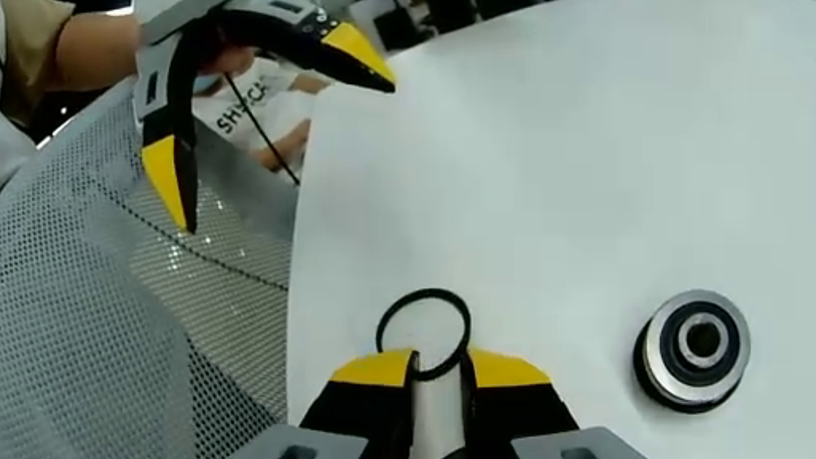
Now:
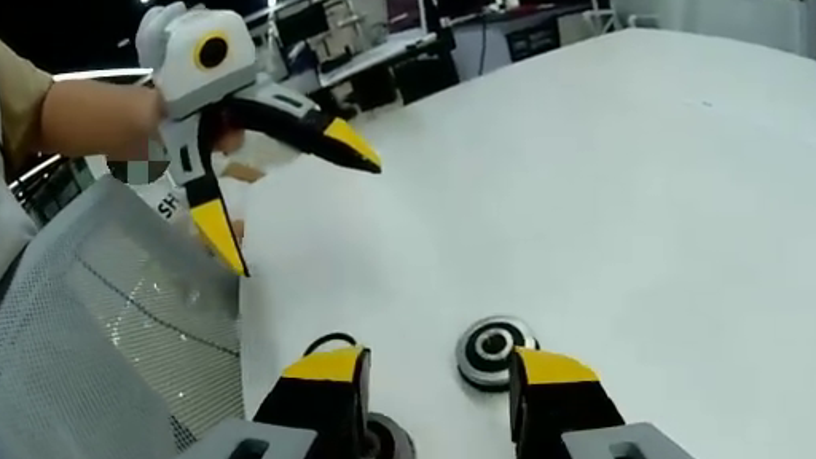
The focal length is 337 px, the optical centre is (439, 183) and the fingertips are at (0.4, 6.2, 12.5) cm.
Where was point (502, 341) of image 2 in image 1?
[716, 334]
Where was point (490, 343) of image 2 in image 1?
[697, 336]
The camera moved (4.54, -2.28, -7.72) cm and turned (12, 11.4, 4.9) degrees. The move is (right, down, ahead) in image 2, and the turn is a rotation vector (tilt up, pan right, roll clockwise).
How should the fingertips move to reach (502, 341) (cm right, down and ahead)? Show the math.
Match in image 1: (716, 334)
Lens distortion: too large to triangulate
Depth ≈ 15.6 cm
Right of the camera ≈ 3.2 cm
Down from the camera ≈ 8.1 cm
From the fingertips = (right, down, depth) - fingertips = (3.2, 8.1, 15.6) - (0.4, 6.2, 12.5) = (2.8, 1.9, 3.1) cm
Between the fingers? no
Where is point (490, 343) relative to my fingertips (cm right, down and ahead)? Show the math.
Match in image 1: (697, 336)
Lens distortion: too large to triangulate
Depth ≈ 15.8 cm
Right of the camera ≈ 2.6 cm
Down from the camera ≈ 8.2 cm
From the fingertips = (right, down, depth) - fingertips = (2.6, 8.2, 15.8) - (0.4, 6.2, 12.5) = (2.2, 2.0, 3.3) cm
Between the fingers? no
